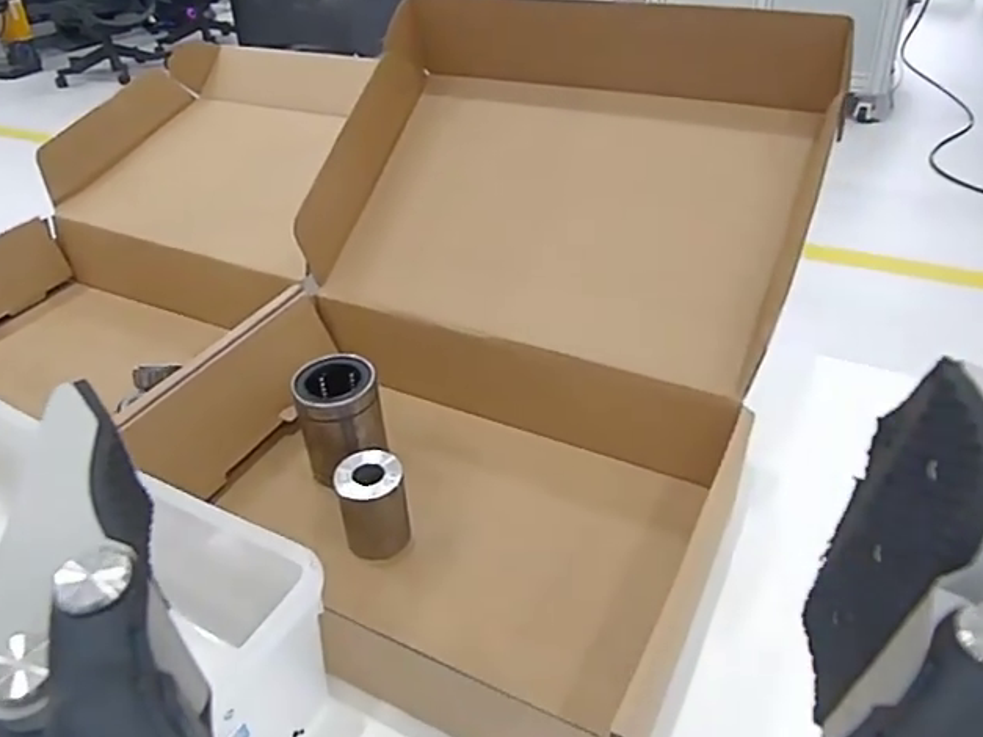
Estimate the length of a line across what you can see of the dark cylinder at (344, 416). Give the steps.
True size: about 4.8 cm
Edge pixels: (301, 428), (380, 407)
Size in pixels = sqrt((380 - 301)^2 + (428 - 407)^2) = 82 px
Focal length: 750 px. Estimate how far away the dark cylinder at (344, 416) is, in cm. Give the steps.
Depth = focal length * true size / size in pixels = 750 * 4.8 / 82 = 43.9 cm
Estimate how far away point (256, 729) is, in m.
0.298
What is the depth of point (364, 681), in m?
0.346
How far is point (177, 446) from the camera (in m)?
0.453
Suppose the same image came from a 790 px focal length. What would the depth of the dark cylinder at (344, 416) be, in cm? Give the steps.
Depth = focal length * true size / size in pixels = 790 * 4.8 / 82 = 46.2 cm
